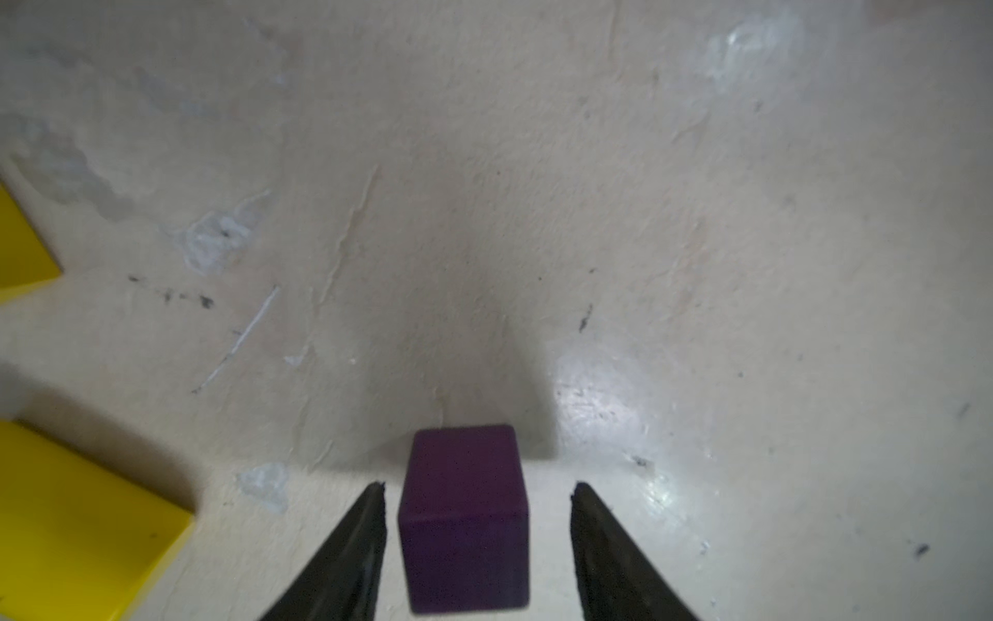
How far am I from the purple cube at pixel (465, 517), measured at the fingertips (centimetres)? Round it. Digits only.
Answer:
2
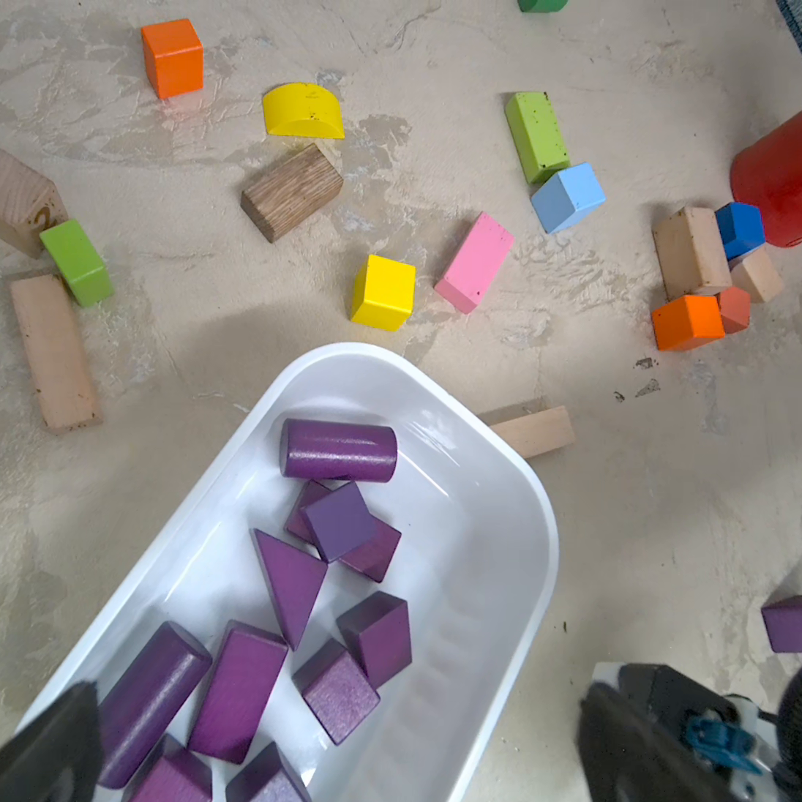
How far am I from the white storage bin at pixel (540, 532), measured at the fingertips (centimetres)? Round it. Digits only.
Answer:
18
